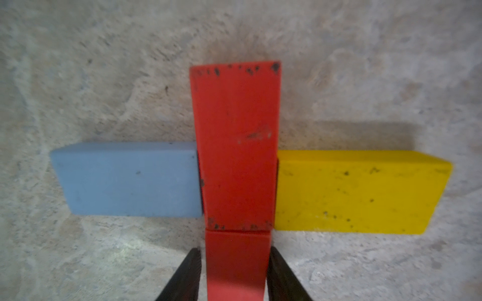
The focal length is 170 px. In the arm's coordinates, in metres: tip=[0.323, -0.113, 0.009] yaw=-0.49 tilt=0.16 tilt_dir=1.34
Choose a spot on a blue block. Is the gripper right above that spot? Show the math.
Blue block: at (131, 179)
Spot straight below the gripper: (234, 252)
Gap right in the picture ≈ -0.041 m
Gap up in the picture ≈ 0.049 m
Picture right, in the arm's axes = (cos(yaw), sin(yaw)) = (cos(-0.49), sin(-0.49)) = (0.882, -0.471)
Picture up, in the arm's axes = (-sin(yaw), cos(yaw)) = (0.471, 0.882)
Move = gap right × picture right + gap up × picture up = -0.041 × (0.882, -0.471) + 0.049 × (0.471, 0.882) = (-0.013, 0.063) m
Target = tip + move = (0.323, -0.113) + (-0.013, 0.063) = (0.310, -0.050) m
Distance to move = √((-0.013)² + 0.063²) = 0.064 m
Lined up (within 0.02 m)? 0.064 ≥ 0.02, so no
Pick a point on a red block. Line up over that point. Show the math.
Red block: at (236, 251)
Spot straight below the gripper: (234, 252)
Gap right in the picture ≈ 0.002 m
Gap up in the picture ≈ 0.018 m
Picture right, in the arm's axes = (cos(yaw), sin(yaw)) = (cos(-0.49), sin(-0.49)) = (0.882, -0.471)
Picture up, in the arm's axes = (-sin(yaw), cos(yaw)) = (0.471, 0.882)
Move = gap right × picture right + gap up × picture up = 0.002 × (0.882, -0.471) + 0.018 × (0.471, 0.882) = (0.010, 0.015) m
Target = tip + move = (0.323, -0.113) + (0.010, 0.015) = (0.333, -0.098) m
Distance to move = √(0.010² + 0.015²) = 0.018 m
Lined up before moving (within 0.02 m)? 0.018 < 0.02, so yes
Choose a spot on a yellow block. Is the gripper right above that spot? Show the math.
Yellow block: at (372, 191)
Spot straight below the gripper: (234, 252)
Gap right in the picture ≈ 0.052 m
Gap up in the picture ≈ 0.046 m
Picture right, in the arm's axes = (cos(yaw), sin(yaw)) = (cos(-0.49), sin(-0.49)) = (0.882, -0.471)
Picture up, in the arm's axes = (-sin(yaw), cos(yaw)) = (0.471, 0.882)
Move = gap right × picture right + gap up × picture up = 0.052 × (0.882, -0.471) + 0.046 × (0.471, 0.882) = (0.068, 0.016) m
Target = tip + move = (0.323, -0.113) + (0.068, 0.016) = (0.391, -0.097) m
Distance to move = √(0.068² + 0.016²) = 0.070 m
Lined up (within 0.02 m)? 0.070 ≥ 0.02, so no
